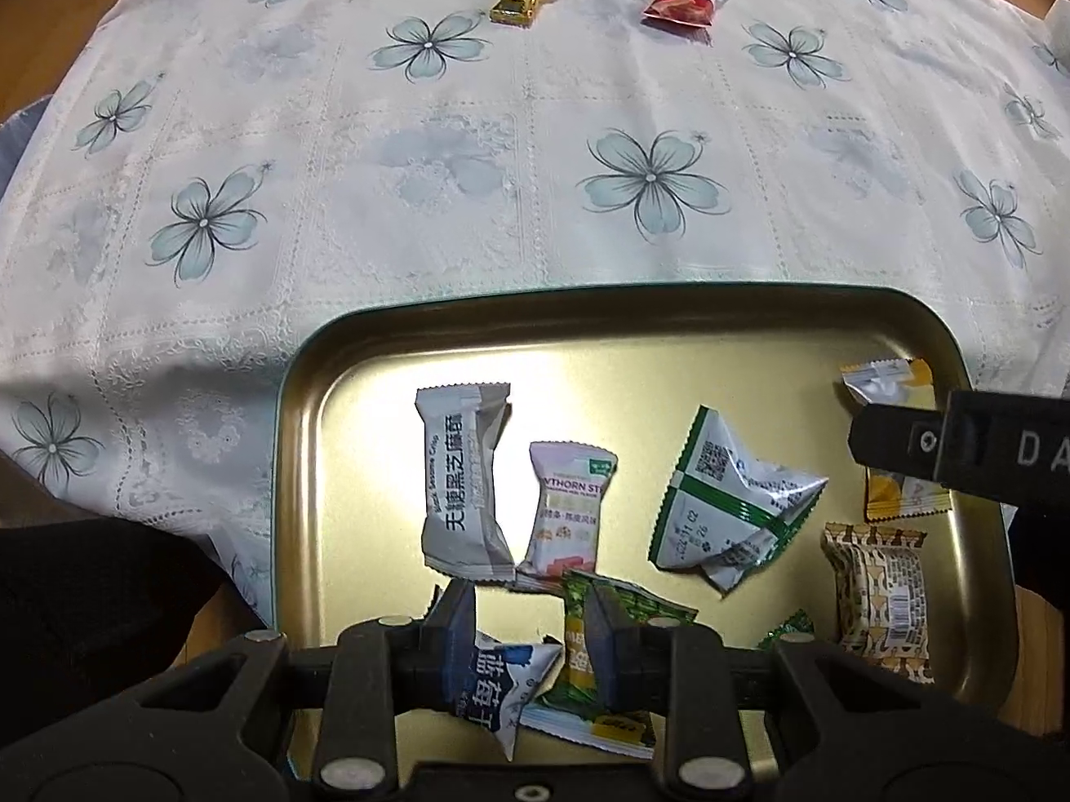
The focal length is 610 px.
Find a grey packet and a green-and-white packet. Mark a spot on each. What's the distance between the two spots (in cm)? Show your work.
Grey packet: pixel (460, 483), depth: about 23.0 cm
Green-and-white packet: pixel (734, 500), depth: about 21.9 cm
Gap across the image: about 10.3 cm
Depth gap = 23.0 - 21.9 = 1.1 cm
Total distance = sqrt(gap across the image^2 + depth gap^2) = sqrt(10.3^2 + 1.1^2) = 10.4 cm
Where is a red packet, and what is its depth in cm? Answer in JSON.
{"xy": [683, 3], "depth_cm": 32.8}
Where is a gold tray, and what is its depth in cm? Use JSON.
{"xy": [610, 328], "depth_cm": 26.5}
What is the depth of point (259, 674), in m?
0.080
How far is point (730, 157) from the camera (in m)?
0.301
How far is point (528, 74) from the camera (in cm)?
31.9
